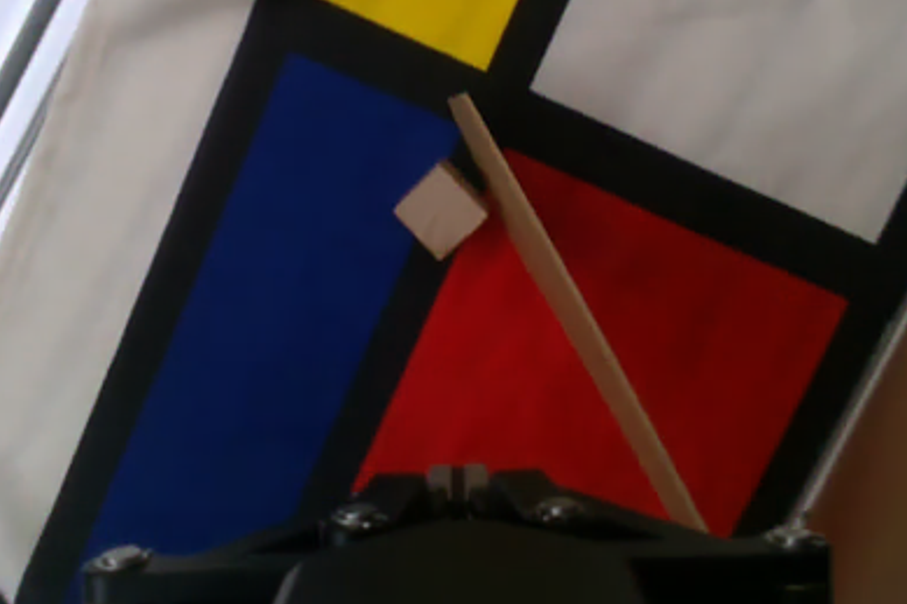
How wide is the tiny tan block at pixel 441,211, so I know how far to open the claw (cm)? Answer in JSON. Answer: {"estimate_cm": 3}
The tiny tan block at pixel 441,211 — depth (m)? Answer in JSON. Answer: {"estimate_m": 0.44}
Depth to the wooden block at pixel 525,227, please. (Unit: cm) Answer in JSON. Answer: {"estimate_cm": 41}
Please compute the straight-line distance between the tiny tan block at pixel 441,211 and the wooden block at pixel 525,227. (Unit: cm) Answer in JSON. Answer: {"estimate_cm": 4}
